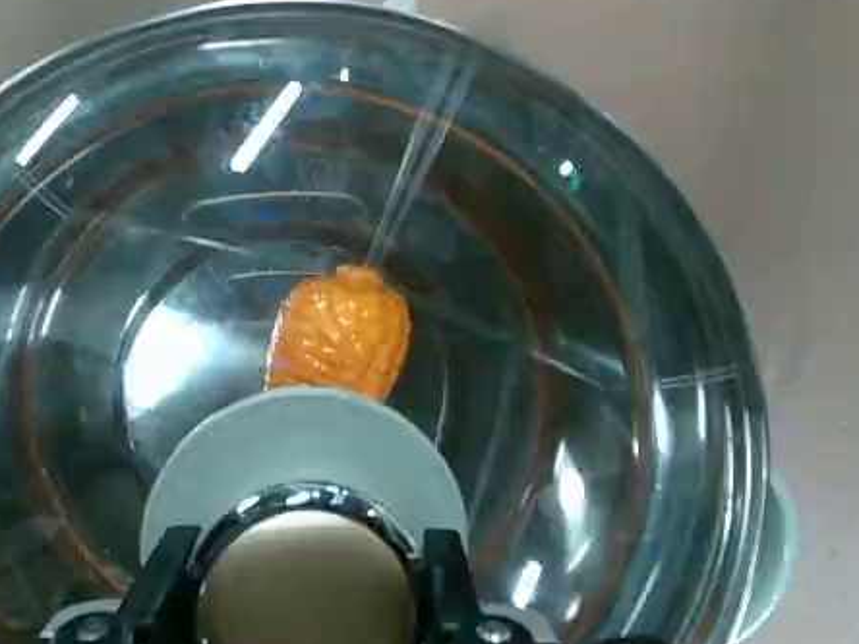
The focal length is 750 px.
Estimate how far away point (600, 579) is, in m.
0.220
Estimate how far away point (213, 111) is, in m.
0.204
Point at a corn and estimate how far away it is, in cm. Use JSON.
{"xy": [339, 333], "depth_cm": 23.7}
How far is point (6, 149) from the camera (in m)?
0.184
